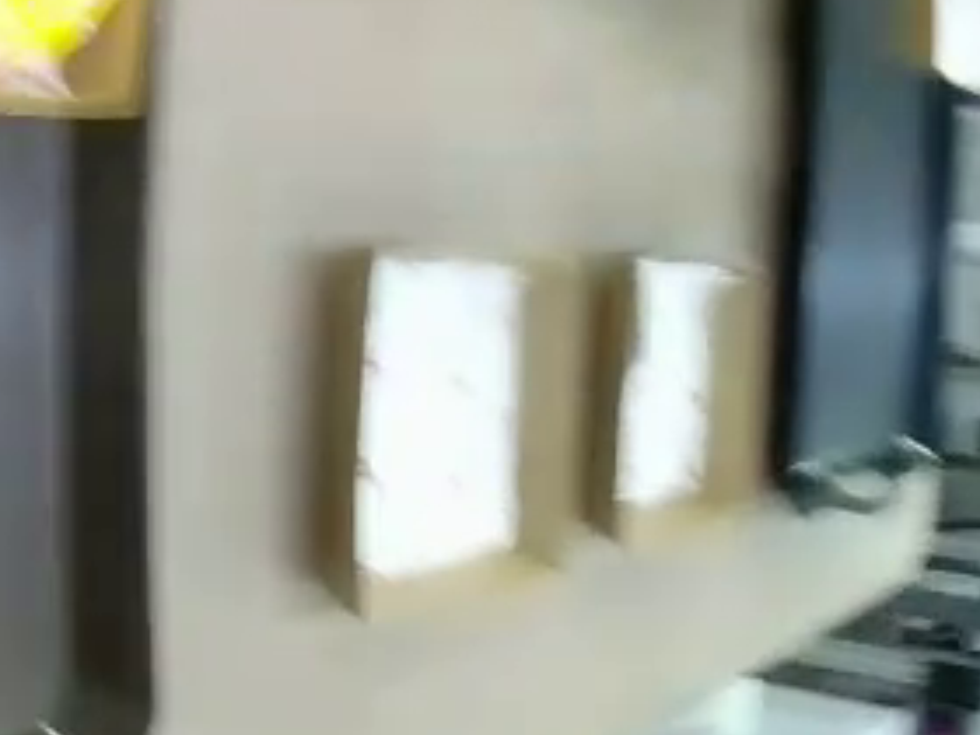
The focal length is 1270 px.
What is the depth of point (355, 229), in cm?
47.9
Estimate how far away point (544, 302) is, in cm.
58.1
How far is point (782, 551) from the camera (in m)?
0.832
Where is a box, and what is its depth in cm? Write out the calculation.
Position in the image: (442, 393)
Opposite edges: (444, 608), (452, 258)
Size in the image = sqrt((452 - 444)^2 + (608 - 258)^2) = 350 px
Physical size: about 15.1 cm
Distance = focal length * physical size / size in the image = 1270 * 15.1 / 350 = 54.8 cm
